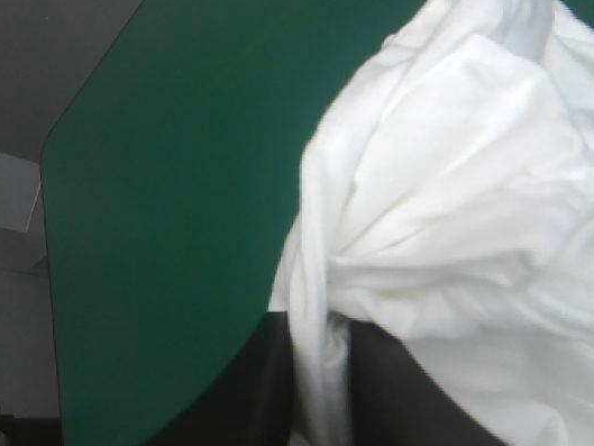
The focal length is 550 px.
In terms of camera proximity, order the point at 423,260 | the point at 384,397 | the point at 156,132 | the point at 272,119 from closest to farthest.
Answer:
the point at 384,397, the point at 423,260, the point at 272,119, the point at 156,132

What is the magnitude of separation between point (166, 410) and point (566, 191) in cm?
29.1

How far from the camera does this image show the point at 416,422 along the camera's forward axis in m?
0.078

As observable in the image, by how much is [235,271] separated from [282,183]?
0.060 m

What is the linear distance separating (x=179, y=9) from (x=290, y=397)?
16.90 inches

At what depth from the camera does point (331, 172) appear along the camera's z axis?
11.3cm

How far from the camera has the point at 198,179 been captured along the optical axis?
385mm

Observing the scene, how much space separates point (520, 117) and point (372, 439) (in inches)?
2.92

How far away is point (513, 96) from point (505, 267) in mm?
37

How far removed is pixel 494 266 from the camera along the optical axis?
0.376 ft

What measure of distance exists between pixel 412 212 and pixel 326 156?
22 mm

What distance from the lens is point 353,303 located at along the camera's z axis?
0.354ft

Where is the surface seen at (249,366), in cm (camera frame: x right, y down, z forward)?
(-0.8, 2.4, 9.4)

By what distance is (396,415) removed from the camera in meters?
0.080

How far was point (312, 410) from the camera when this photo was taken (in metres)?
0.105

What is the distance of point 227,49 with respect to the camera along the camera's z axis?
40.1cm

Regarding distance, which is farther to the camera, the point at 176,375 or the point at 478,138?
the point at 176,375

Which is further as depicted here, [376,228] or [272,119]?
[272,119]

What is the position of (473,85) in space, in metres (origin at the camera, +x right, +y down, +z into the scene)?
(0.038, -0.030, 0.119)

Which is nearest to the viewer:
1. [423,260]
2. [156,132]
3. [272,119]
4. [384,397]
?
[384,397]

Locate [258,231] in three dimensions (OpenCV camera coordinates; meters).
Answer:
(-0.022, 0.005, 0.327)

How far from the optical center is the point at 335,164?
11.3 cm

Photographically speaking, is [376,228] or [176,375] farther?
[176,375]
